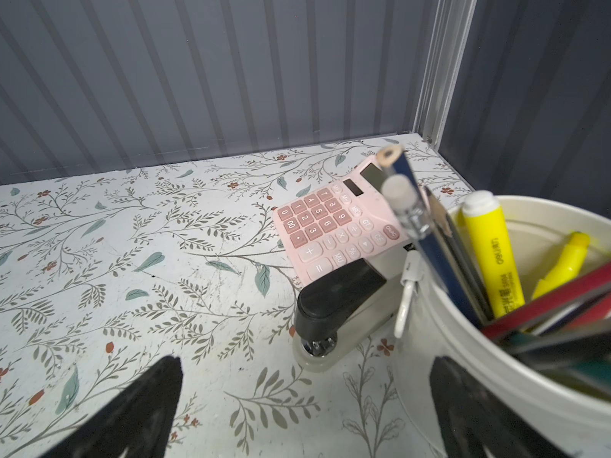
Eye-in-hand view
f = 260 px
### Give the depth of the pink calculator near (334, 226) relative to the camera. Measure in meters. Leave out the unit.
0.266

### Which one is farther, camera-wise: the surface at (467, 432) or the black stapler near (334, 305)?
black stapler near (334, 305)

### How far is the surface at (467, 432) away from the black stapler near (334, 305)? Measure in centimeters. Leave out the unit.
9.2

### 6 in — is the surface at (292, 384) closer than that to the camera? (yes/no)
No.

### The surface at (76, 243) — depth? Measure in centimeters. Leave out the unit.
31.3

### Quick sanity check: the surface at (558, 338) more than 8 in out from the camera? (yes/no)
No.

